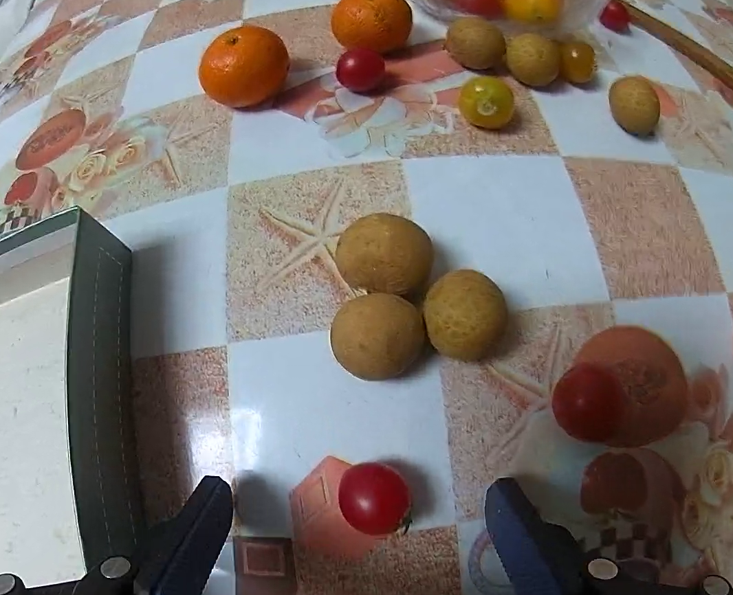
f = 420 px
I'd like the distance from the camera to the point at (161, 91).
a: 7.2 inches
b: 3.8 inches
a
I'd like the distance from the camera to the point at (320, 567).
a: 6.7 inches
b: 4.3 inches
b
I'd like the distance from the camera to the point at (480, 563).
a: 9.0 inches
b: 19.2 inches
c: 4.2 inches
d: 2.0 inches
c
